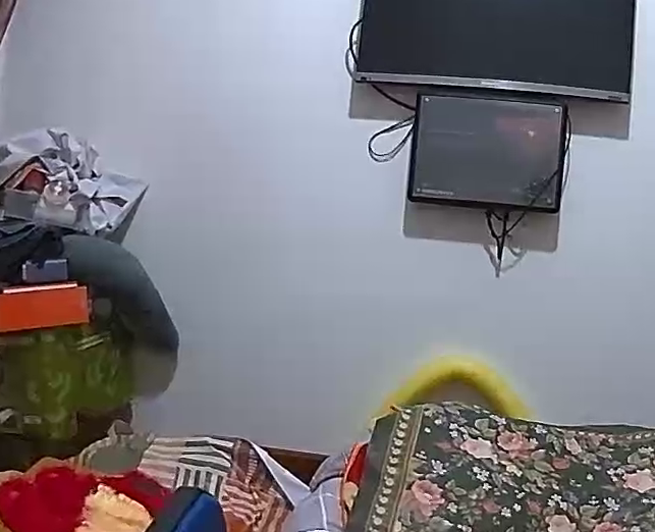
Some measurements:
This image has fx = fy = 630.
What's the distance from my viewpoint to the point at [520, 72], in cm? 147 centimetres
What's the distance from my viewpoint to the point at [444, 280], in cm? 163 centimetres
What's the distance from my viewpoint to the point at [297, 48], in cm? 168 centimetres
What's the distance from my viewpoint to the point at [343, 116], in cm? 166 centimetres
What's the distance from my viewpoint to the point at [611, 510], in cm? 74 centimetres
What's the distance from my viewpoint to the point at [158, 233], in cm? 182 centimetres
